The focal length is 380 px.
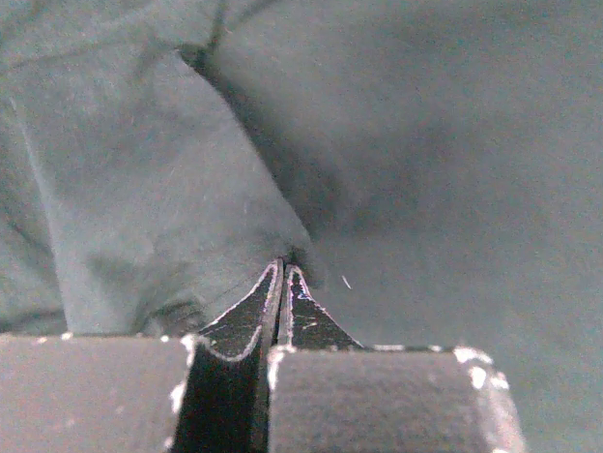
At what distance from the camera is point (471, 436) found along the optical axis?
0.03 m

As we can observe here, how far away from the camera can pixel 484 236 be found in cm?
17.9

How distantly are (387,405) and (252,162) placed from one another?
5.68 inches

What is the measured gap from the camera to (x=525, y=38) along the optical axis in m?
0.15

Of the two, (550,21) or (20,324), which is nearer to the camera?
(550,21)

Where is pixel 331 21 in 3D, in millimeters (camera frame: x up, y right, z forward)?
(80, 12, 148)

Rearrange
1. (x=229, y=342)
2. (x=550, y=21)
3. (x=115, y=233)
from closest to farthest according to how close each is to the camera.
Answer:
(x=229, y=342) < (x=550, y=21) < (x=115, y=233)

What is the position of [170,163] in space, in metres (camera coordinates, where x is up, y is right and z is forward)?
(0.028, -0.058, 0.168)

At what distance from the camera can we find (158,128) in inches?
6.40

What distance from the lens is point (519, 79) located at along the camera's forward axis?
0.507 ft

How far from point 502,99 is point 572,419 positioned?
0.19m

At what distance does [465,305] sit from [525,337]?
0.04 m

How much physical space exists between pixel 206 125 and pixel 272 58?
0.128ft

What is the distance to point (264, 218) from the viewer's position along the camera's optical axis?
172 millimetres

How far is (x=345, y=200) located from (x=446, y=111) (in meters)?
0.06

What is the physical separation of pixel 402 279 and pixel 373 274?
0.01 metres

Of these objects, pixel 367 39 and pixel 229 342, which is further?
pixel 367 39

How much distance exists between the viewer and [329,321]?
0.09m

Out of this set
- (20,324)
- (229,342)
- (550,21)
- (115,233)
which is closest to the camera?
(229,342)

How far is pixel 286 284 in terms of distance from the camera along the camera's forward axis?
0.12m

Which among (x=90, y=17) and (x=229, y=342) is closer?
(x=229, y=342)

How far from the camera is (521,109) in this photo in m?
0.16

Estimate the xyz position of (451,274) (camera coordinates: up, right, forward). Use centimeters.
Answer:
(-2.4, 7.5, 18.7)
